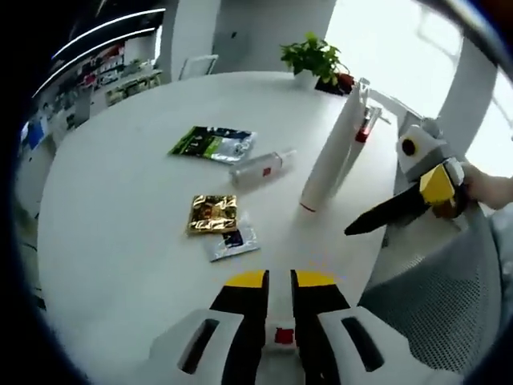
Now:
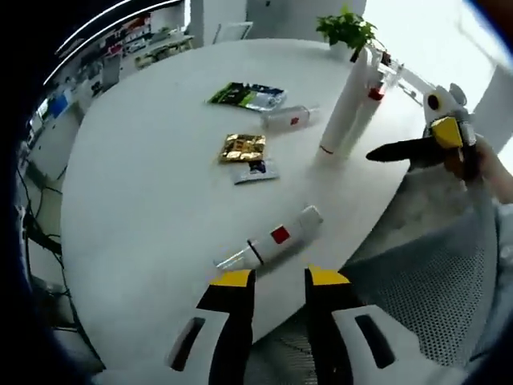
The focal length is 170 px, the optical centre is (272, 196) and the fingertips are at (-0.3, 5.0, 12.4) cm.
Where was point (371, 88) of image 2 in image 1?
[358, 130]
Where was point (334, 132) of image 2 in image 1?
[318, 187]
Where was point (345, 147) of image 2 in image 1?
[327, 199]
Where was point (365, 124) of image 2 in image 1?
[349, 170]
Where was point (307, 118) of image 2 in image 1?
[280, 166]
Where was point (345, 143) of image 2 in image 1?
[329, 197]
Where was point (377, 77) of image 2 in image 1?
[362, 114]
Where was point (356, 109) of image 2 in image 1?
[343, 158]
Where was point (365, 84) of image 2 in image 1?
[354, 127]
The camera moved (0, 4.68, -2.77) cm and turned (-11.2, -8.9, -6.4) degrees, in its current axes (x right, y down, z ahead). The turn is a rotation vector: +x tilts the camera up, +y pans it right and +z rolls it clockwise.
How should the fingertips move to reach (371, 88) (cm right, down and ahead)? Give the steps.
Same point in image 1: (358, 130)
Lens distortion: too large to triangulate
Estimated depth: about 15.2 cm
Right of the camera: about 12.2 cm
Down from the camera: about -13.4 cm
Offset = (right, down, depth) - fingertips = (12.2, -13.4, 15.2) - (-0.3, 5.0, 12.4) = (12.5, -18.4, 2.8) cm
If I closed now, would that point be between the fingertips? no
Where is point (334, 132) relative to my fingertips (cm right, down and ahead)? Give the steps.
Same point in image 1: (318, 187)
Lens distortion: too large to triangulate
Estimated depth: about 19.0 cm
Right of the camera: about 7.7 cm
Down from the camera: about -7.9 cm
Offset = (right, down, depth) - fingertips = (7.7, -7.9, 19.0) - (-0.3, 5.0, 12.4) = (8.0, -12.9, 6.6) cm
If I closed now, would that point be between the fingertips? no
